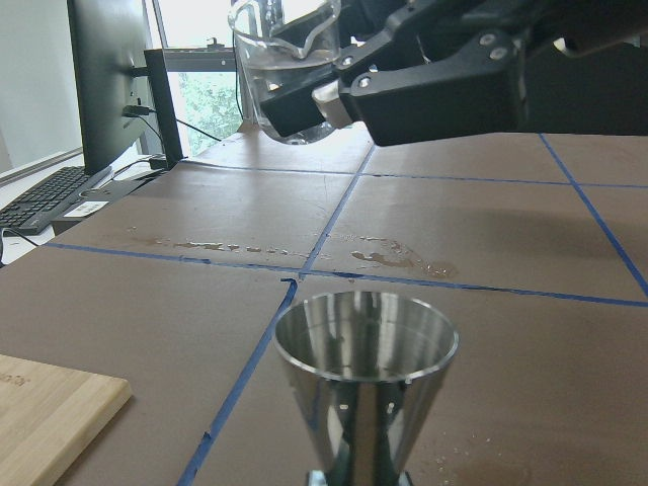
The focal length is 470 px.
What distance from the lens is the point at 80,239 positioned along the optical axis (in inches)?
27.61

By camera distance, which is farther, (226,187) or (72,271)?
(226,187)

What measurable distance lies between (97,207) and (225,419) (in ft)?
2.216

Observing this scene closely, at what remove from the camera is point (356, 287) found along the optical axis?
56.1 cm

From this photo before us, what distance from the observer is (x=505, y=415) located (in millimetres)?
378

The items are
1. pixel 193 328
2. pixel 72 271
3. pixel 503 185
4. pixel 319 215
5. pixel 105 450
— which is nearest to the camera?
pixel 105 450

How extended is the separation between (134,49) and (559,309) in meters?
1.016

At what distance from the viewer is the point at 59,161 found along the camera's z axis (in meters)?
1.433

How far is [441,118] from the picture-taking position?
17.0 centimetres

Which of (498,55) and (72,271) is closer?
(498,55)

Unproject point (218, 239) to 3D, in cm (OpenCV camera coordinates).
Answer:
(-15.6, -0.9, 69.0)

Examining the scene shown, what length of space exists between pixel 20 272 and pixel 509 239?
0.661m

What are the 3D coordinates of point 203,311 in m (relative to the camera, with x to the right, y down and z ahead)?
(-0.135, 0.073, 0.523)

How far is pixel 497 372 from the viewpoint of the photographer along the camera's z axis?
0.424 metres

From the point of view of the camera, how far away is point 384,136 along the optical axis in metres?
0.184

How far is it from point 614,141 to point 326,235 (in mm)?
848

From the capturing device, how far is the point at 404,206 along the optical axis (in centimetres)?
79.0

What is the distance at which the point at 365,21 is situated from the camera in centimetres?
22.6

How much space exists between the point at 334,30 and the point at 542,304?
16.55 inches

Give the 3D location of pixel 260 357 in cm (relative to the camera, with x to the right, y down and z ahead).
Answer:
(-6.1, 10.7, 45.0)

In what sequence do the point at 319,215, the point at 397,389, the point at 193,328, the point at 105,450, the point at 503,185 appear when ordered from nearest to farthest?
the point at 397,389, the point at 105,450, the point at 193,328, the point at 319,215, the point at 503,185

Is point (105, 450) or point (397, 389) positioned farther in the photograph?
point (105, 450)

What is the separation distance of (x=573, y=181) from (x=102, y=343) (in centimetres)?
82.0
